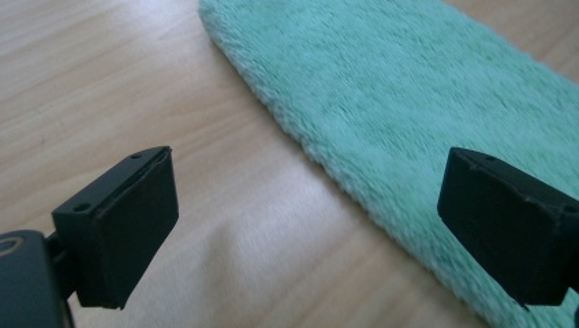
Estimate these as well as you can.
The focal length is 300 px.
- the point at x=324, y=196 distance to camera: 0.136 m.
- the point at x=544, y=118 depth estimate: 0.146 m.
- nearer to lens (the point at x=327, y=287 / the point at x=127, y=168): The point at x=127, y=168.
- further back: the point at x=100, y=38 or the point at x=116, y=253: The point at x=100, y=38.
